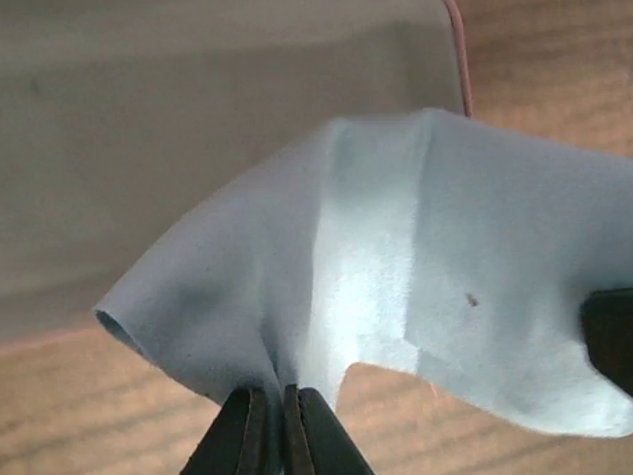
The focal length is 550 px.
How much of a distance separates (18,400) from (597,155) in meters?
0.146

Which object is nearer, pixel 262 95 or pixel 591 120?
pixel 262 95

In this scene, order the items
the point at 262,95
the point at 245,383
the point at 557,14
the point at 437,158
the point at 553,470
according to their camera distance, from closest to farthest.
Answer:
the point at 245,383, the point at 437,158, the point at 262,95, the point at 557,14, the point at 553,470

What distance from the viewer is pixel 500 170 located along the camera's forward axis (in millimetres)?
109

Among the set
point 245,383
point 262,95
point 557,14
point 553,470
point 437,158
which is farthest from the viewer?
point 553,470

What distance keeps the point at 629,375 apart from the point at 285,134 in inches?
3.70

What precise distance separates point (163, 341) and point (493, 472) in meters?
0.138

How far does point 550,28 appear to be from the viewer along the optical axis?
16.3cm

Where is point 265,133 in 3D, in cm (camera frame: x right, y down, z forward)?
(-1.4, -2.8, 14.4)

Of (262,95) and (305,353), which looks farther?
(262,95)

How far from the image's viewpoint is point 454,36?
155 millimetres

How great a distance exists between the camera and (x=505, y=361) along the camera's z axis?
0.119 meters

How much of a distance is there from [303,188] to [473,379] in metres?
0.062

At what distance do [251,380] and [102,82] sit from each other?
0.084m

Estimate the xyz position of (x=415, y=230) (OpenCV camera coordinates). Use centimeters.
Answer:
(2.2, -0.2, 12.3)

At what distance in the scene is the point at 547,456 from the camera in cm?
18.9

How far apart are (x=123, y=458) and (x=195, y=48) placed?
0.369 feet

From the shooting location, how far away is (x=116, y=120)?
133 mm

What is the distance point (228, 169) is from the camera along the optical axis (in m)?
0.143

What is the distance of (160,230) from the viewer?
14.1 centimetres

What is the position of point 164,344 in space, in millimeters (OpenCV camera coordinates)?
(-26, 18, 91)

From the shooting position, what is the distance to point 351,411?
165 mm

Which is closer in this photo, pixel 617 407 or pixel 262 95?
pixel 617 407
